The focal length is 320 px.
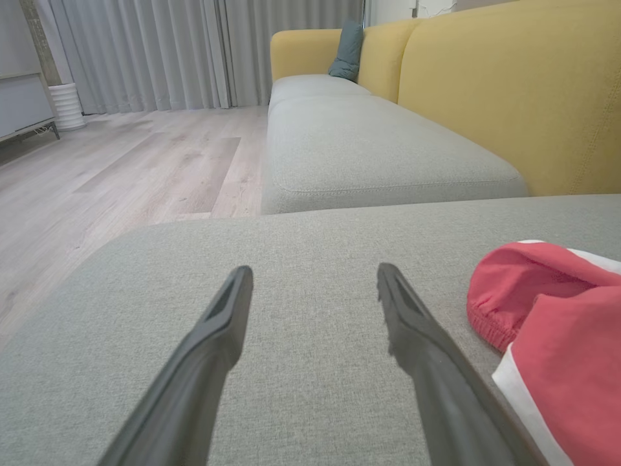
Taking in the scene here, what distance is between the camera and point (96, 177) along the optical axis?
1708 millimetres

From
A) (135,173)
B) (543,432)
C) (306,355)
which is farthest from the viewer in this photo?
(135,173)

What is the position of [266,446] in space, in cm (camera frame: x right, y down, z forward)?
(-2.6, 12.7, 18.1)

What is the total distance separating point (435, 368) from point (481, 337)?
0.202 metres

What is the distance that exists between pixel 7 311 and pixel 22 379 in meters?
0.851

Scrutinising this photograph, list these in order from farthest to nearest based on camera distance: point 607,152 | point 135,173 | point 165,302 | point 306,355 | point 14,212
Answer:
point 135,173
point 14,212
point 607,152
point 165,302
point 306,355

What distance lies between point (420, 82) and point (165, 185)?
48.90 inches

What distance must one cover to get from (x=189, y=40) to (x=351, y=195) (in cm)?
343.1

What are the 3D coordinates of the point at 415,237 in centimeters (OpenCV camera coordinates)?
(12.1, 0.6, 36.4)

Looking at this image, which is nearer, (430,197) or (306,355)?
(306,355)

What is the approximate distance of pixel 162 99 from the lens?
136.13 inches

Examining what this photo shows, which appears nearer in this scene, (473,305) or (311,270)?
(473,305)

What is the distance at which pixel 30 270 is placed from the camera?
986 mm

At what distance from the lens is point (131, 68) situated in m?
3.290

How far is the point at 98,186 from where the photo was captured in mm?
1589

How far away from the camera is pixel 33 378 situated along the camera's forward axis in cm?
23.5

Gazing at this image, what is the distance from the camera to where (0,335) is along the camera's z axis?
0.752m

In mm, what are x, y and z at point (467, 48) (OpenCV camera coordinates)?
(465, -549, 940)

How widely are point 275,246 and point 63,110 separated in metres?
3.273

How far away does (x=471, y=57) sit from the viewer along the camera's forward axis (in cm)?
91.8

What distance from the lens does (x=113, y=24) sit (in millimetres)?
3089

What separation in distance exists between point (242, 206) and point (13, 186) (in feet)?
4.373

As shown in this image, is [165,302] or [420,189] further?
[420,189]
